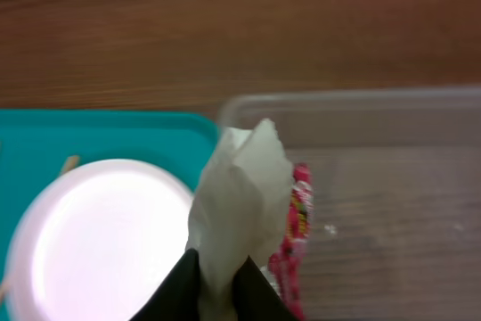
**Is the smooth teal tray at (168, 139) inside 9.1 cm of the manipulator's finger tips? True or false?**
False

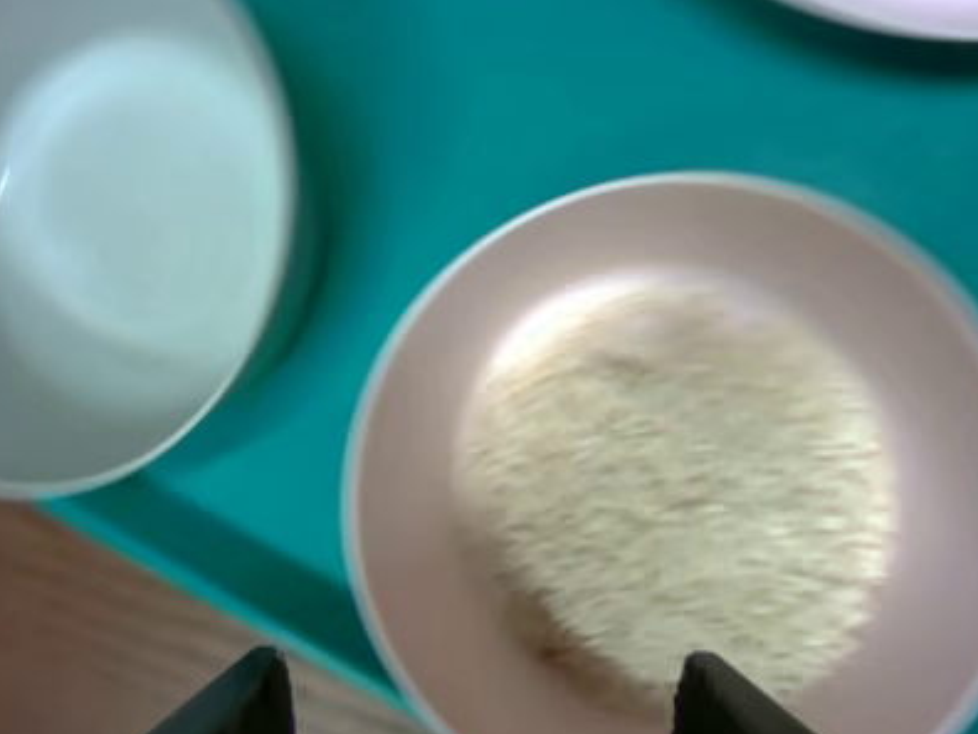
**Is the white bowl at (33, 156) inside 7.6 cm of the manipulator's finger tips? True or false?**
False

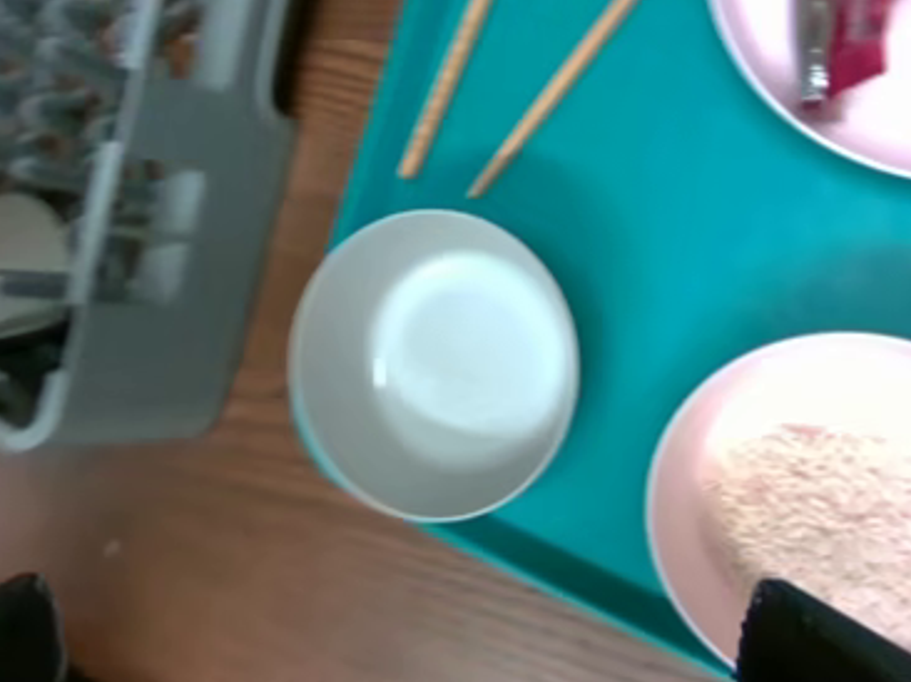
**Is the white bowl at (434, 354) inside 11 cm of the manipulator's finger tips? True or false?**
False

